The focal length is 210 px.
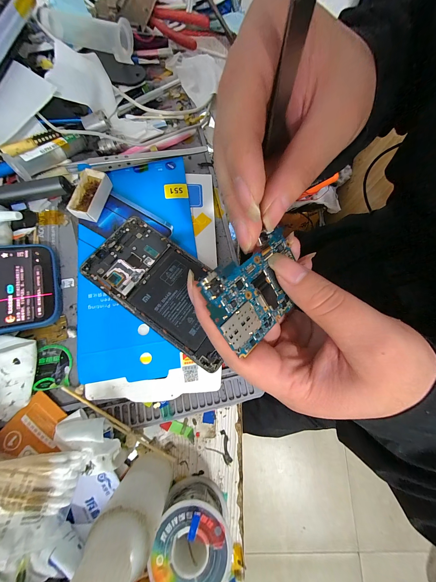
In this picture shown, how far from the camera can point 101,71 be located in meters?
0.248

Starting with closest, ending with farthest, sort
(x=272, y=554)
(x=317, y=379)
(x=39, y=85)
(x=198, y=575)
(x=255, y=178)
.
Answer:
1. (x=255, y=178)
2. (x=317, y=379)
3. (x=198, y=575)
4. (x=39, y=85)
5. (x=272, y=554)

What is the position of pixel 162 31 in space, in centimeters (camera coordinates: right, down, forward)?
(-8.1, -37.9, 30.2)

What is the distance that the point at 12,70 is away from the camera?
22.4 centimetres

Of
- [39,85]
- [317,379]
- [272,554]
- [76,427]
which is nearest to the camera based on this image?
[317,379]

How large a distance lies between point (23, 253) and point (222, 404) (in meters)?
0.234

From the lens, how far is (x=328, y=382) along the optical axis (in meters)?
0.106

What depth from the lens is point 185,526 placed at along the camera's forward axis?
13.7 centimetres

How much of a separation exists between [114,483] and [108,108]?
0.384 m

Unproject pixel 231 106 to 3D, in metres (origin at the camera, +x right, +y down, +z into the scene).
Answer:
(0.005, -0.072, 0.080)

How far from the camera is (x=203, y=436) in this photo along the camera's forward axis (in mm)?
179

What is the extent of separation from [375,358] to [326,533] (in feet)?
3.683

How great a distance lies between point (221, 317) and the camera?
4.03 inches

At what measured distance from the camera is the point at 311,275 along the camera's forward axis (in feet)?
0.369

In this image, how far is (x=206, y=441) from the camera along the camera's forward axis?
0.178 metres

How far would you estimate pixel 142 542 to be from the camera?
0.106 m

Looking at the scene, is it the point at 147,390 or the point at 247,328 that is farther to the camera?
the point at 147,390

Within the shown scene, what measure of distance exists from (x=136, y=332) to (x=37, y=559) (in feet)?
0.523

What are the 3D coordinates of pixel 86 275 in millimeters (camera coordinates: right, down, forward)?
(-121, -14, 190)

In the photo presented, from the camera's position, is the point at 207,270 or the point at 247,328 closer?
the point at 247,328

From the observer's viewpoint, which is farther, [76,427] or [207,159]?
[207,159]

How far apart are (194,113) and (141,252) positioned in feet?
0.692

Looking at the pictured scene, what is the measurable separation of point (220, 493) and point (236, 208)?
0.709 feet
